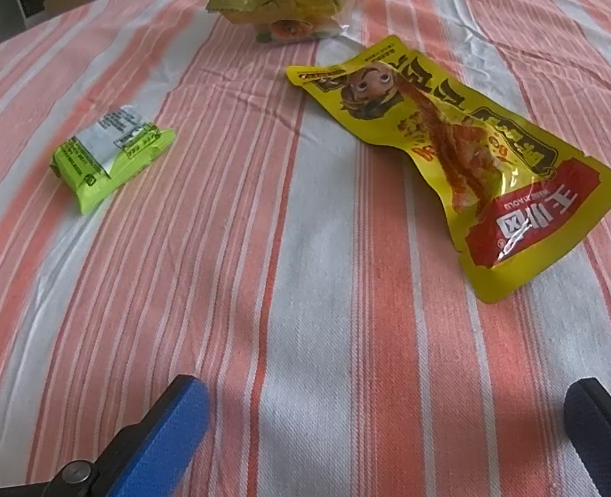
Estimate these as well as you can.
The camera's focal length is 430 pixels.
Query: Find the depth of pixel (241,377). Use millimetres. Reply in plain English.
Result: The distance from the camera to pixel (241,377) is 123 mm.
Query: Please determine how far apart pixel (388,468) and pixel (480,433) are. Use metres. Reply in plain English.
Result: The distance of pixel (388,468) from pixel (480,433) is about 0.026 m.
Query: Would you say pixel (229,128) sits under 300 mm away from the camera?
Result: yes
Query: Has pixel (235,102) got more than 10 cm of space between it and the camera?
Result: yes
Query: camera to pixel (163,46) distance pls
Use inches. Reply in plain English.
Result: In this image, the depth of pixel (163,46) is roughly 11.1 in.
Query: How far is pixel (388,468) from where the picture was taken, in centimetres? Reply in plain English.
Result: Looking through the camera, pixel (388,468) is about 9.9 cm away.
